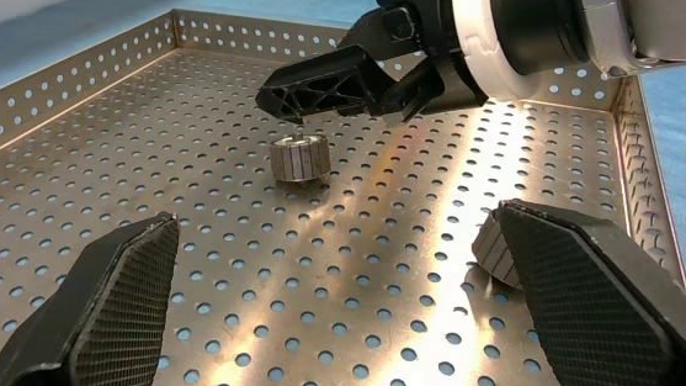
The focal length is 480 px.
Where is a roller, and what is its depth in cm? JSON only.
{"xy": [298, 158], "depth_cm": 27.3}
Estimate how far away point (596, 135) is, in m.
0.320
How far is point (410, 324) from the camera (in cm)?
20.7
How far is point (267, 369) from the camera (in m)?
0.190
